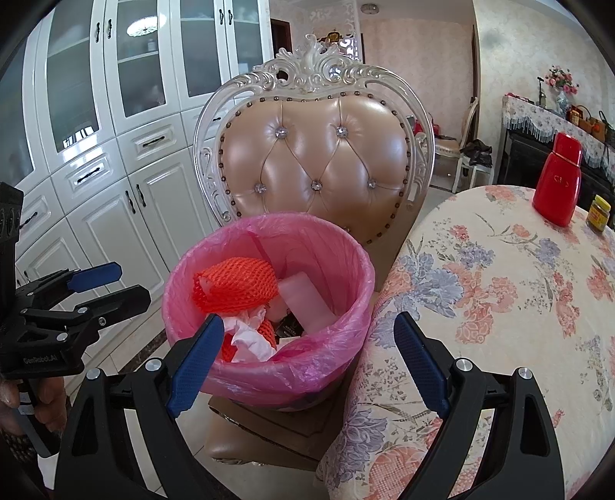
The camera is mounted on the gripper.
From the viewpoint of this photo, the ornate tufted chair at (319, 153) is 45 centimetres away.
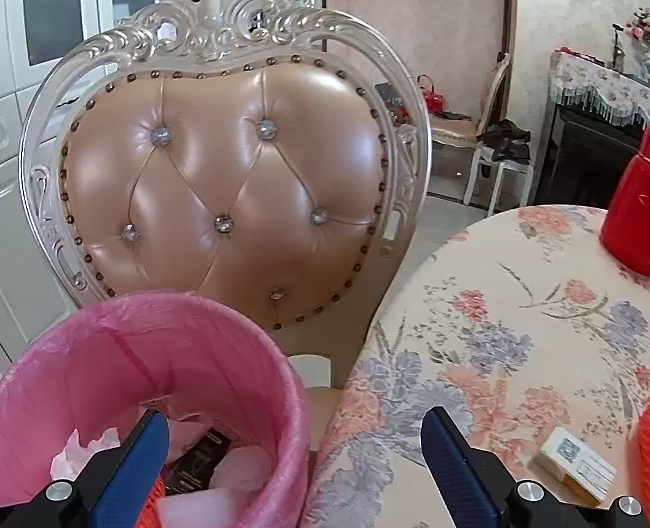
From the viewpoint of this photo, the small card box at (579, 465) is 19 centimetres away.
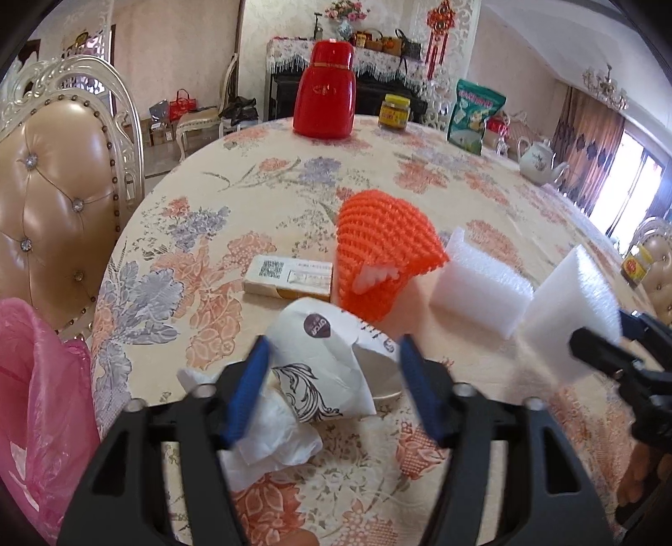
From the viewpoint of this photo, the small flat carton at (290, 277) is 19 centimetres away.
